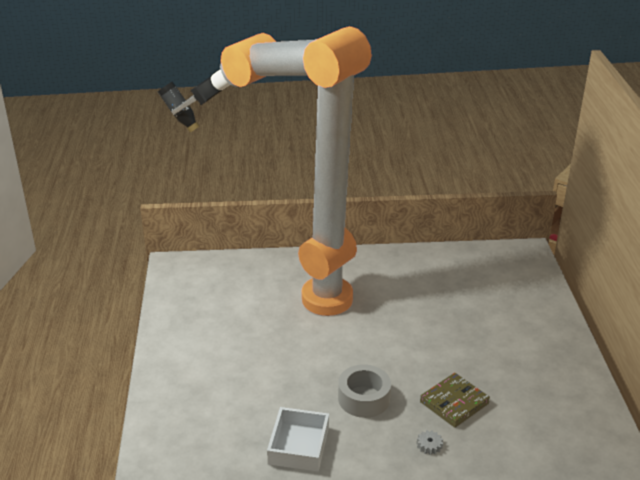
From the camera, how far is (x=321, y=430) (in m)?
1.848

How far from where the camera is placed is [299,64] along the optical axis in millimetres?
1885

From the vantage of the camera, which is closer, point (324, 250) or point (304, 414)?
point (304, 414)

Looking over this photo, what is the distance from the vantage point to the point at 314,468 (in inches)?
69.26

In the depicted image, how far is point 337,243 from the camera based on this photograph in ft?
6.803

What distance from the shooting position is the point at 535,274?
2.299 metres

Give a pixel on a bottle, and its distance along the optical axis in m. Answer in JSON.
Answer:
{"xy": [175, 102], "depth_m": 2.240}

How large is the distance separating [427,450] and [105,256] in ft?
6.607

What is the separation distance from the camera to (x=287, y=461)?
1762mm

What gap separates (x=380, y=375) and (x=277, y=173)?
7.202ft

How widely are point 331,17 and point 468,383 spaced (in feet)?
10.140

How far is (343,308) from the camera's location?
7.082 feet

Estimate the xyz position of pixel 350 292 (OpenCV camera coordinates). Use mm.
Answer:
(74, 127, 2178)

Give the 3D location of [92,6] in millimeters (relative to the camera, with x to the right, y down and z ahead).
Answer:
(-1125, -1155, 4446)

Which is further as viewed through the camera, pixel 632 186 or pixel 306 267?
pixel 306 267

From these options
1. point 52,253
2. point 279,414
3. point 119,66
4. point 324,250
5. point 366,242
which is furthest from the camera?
point 119,66

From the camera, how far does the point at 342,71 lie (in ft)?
5.857

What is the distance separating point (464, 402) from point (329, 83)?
72.0 cm
